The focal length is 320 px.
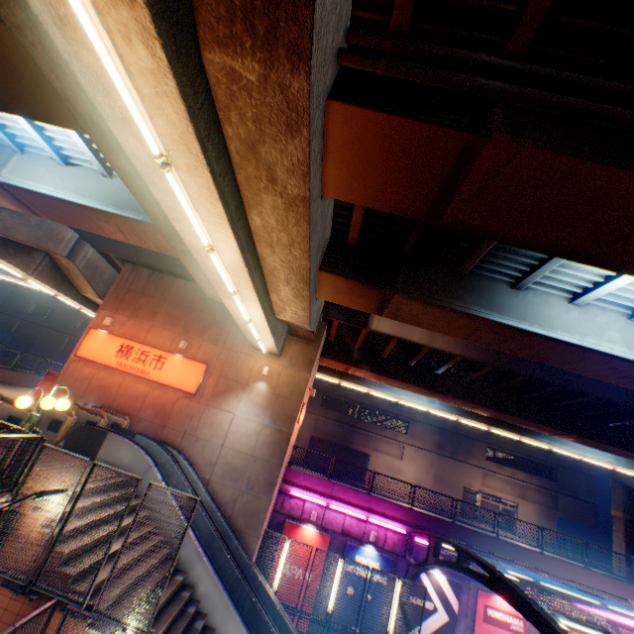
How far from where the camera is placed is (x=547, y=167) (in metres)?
4.80

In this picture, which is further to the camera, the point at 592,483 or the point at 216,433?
the point at 592,483

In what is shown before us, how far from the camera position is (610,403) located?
57.0 feet

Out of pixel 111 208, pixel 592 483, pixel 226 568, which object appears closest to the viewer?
pixel 111 208

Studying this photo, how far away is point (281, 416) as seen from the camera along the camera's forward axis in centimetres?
1571

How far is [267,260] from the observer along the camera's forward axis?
332 inches

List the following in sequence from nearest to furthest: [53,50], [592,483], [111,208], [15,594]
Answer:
[53,50] → [15,594] → [111,208] → [592,483]

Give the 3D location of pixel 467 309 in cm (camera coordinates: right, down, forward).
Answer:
(454, -22, 959)

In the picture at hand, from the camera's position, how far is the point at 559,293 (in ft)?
32.1

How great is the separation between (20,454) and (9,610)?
2939 mm

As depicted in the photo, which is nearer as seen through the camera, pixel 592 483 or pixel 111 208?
pixel 111 208

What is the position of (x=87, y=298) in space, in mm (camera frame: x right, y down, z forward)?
(-15215, -1216, 21031)

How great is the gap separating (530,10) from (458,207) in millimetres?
2696

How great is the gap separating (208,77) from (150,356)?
15.1m

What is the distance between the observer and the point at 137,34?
130 inches

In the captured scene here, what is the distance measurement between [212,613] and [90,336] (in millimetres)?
13856

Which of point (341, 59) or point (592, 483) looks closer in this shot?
point (341, 59)

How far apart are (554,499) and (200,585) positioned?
43.7m

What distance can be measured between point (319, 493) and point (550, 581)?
10788mm

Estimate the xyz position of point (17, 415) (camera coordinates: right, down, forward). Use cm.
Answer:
(-920, 303, 973)

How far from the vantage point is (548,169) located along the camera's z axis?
4824mm

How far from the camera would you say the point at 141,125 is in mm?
4305

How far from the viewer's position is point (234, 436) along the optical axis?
15344mm
